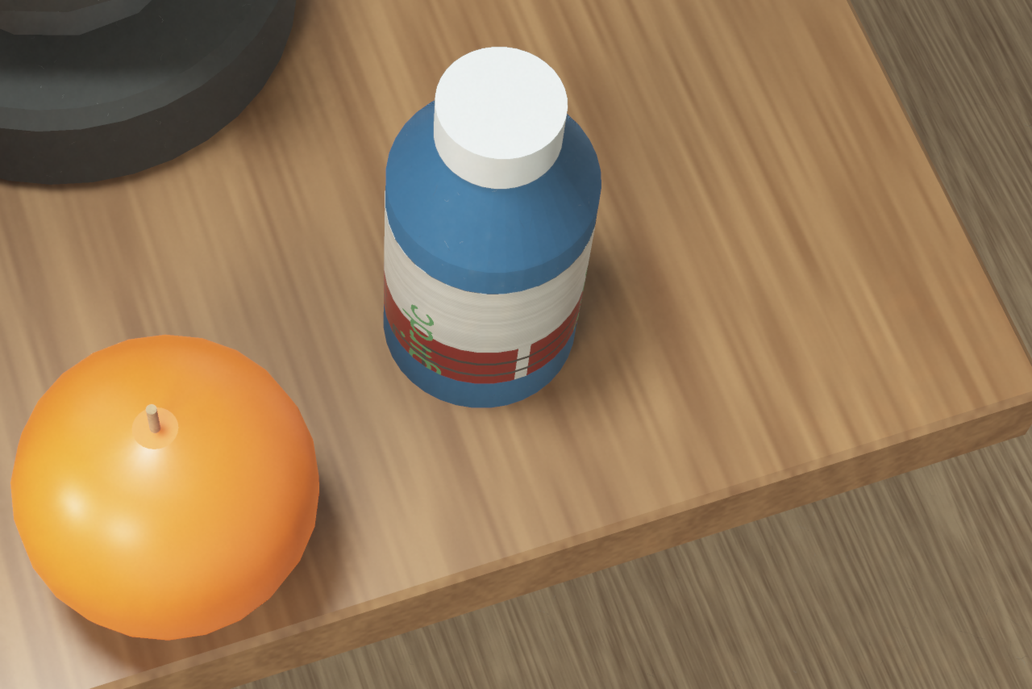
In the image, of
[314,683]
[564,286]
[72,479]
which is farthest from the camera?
[314,683]

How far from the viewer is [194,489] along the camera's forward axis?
1.648 feet

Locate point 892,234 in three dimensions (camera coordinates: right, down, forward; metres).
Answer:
(0.105, -0.031, 0.619)

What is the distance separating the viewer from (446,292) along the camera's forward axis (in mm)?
534

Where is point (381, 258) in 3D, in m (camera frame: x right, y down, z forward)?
(-0.037, -0.023, 0.605)

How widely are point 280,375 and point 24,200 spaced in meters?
0.088

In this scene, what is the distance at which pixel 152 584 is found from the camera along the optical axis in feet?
1.658

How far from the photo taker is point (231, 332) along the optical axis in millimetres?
592

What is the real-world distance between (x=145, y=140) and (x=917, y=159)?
21.6 centimetres

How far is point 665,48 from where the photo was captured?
0.642 metres

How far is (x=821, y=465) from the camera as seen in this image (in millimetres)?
587

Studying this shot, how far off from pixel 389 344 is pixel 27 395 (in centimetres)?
9.6

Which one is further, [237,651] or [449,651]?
[449,651]

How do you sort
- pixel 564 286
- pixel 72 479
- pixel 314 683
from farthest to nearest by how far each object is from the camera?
pixel 314 683 → pixel 564 286 → pixel 72 479

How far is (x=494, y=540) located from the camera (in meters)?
0.570

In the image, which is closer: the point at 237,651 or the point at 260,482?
the point at 260,482

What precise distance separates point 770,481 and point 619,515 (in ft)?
0.137

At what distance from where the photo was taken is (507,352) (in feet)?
1.834

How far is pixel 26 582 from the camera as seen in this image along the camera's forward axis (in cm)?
55.8

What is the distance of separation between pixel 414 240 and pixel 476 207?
0.020m

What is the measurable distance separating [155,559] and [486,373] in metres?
0.107

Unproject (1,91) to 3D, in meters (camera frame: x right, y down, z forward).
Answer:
(-0.135, -0.066, 0.581)

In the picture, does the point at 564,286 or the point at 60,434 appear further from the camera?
the point at 564,286
